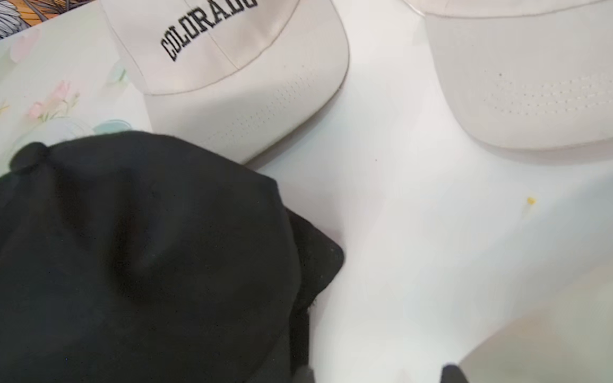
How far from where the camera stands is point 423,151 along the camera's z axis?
205mm

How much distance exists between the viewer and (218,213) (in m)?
0.163

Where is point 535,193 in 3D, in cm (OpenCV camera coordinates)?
(12.0, 0.1, 16.7)

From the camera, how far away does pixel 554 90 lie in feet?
0.538

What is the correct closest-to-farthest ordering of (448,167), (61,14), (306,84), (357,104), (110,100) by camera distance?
(448,167), (357,104), (306,84), (110,100), (61,14)

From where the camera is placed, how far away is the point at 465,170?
7.44 inches

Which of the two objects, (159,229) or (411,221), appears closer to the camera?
(159,229)

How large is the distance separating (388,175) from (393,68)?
0.074 meters

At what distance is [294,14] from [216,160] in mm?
174

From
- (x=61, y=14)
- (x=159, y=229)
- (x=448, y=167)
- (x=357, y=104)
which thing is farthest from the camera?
(x=61, y=14)

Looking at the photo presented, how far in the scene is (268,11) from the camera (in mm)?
278

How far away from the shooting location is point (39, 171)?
180mm

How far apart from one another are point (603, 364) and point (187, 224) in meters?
0.163

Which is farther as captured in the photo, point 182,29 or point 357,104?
point 182,29

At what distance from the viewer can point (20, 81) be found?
48.6cm

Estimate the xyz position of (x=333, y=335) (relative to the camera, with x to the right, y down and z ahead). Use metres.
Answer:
(0.017, 0.073, 0.200)

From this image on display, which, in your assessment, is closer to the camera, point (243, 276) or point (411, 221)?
point (243, 276)

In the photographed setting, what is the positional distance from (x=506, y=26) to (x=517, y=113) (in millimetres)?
55

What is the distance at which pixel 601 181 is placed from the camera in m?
0.153

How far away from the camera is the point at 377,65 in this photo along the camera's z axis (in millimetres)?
242

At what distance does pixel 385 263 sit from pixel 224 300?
0.274ft

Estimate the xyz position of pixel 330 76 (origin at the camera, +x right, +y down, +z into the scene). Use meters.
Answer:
(0.019, -0.078, 0.257)
